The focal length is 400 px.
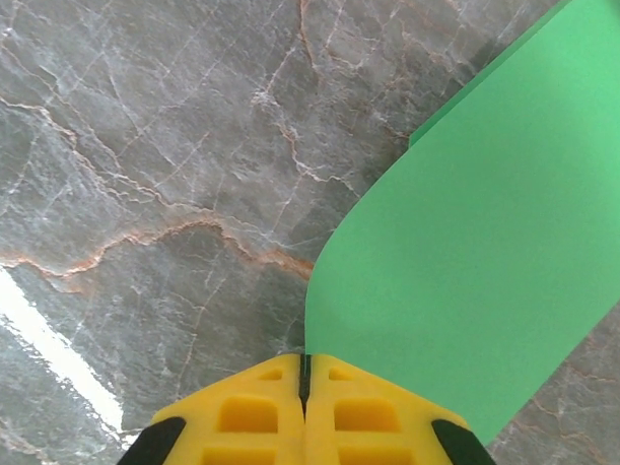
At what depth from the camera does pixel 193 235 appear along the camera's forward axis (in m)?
0.119

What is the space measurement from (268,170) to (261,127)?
0.014m

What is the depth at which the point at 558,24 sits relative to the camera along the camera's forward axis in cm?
13.4

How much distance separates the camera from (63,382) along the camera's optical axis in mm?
111

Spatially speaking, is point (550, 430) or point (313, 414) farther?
point (550, 430)

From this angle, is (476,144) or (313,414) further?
(476,144)

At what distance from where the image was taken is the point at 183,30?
11.8 cm

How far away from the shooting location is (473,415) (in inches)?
5.21

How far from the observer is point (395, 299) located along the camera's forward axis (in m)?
0.126

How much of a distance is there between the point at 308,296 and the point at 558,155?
0.322 ft

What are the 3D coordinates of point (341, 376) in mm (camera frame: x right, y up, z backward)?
(6, -29, -81)

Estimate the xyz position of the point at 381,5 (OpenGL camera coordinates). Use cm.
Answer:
(2.4, 7.7, -13.3)

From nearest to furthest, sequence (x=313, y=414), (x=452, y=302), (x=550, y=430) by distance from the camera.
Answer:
(x=313, y=414)
(x=452, y=302)
(x=550, y=430)

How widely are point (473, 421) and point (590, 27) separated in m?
0.141

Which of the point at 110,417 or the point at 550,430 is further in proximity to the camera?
the point at 550,430

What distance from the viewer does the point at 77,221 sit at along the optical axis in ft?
0.365

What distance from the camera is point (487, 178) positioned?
0.430ft

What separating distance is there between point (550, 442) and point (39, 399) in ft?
0.572

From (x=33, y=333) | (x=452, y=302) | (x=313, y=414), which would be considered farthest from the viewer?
(x=452, y=302)

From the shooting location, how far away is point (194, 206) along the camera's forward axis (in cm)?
11.9

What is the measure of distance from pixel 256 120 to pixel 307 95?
0.019 metres

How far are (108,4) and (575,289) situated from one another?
17.6 centimetres

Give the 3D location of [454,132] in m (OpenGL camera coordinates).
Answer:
(0.047, 0.033, -0.129)
